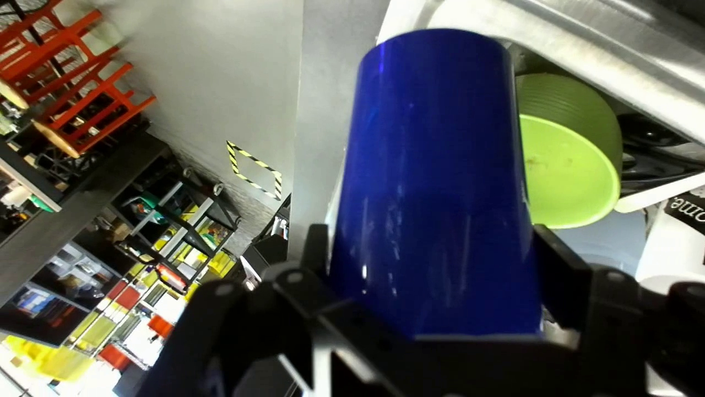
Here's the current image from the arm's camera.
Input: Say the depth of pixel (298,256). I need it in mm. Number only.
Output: 735
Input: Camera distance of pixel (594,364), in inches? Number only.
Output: 3.1
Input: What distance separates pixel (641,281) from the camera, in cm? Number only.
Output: 35.3
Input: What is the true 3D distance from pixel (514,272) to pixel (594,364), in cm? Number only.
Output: 4.7
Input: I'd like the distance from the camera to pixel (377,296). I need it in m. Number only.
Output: 0.123
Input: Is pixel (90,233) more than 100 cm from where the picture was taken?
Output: yes
